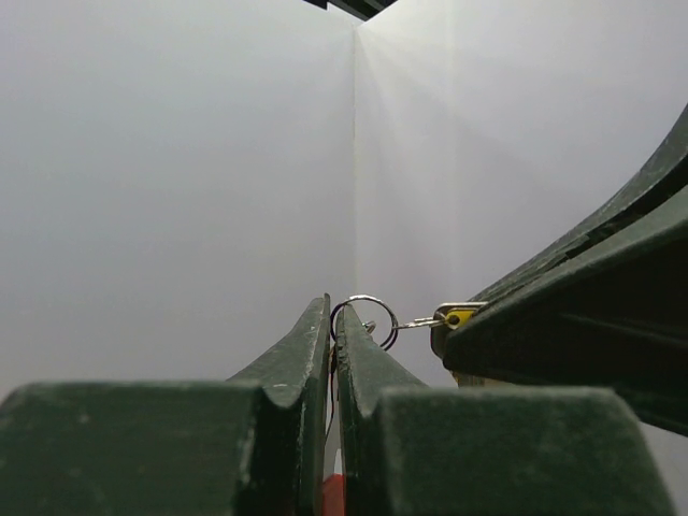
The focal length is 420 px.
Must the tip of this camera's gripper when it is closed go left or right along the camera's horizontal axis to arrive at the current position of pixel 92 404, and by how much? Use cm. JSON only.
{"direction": "left", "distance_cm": 1.7}

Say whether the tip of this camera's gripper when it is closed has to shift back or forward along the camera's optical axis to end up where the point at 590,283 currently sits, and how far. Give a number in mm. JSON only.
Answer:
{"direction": "back", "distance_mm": 37}

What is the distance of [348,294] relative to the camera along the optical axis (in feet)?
3.028

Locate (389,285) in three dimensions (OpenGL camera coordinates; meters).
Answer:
(0.103, -0.047, -0.814)

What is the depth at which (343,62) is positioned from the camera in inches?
37.13

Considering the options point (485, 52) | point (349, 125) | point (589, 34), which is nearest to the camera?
point (589, 34)

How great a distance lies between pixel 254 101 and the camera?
0.773m

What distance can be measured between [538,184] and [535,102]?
11.8cm

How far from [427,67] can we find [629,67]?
0.310m

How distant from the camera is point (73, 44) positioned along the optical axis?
569mm

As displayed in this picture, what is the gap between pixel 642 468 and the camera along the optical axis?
30 mm

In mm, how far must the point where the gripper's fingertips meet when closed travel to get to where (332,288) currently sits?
744

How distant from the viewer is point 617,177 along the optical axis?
0.534 metres

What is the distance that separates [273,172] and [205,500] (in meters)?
0.795

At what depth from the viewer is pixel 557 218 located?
0.588 m

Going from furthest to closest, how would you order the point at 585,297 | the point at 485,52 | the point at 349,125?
the point at 349,125
the point at 485,52
the point at 585,297

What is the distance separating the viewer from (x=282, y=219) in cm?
80.5

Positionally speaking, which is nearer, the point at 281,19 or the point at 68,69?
the point at 68,69

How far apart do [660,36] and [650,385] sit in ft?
1.918

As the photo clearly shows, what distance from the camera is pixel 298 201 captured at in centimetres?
83.5

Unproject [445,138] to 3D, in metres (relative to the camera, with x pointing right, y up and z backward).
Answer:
(0.185, 0.207, -0.710)

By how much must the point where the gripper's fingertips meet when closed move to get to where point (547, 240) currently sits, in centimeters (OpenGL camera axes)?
(30.3, 4.8, -44.8)

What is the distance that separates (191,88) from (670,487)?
872 mm

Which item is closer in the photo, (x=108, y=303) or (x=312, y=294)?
(x=108, y=303)

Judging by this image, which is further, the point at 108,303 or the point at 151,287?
the point at 151,287

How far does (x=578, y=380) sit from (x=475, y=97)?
64.3 centimetres

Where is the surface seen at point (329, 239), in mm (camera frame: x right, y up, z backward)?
(-14, 46, -889)
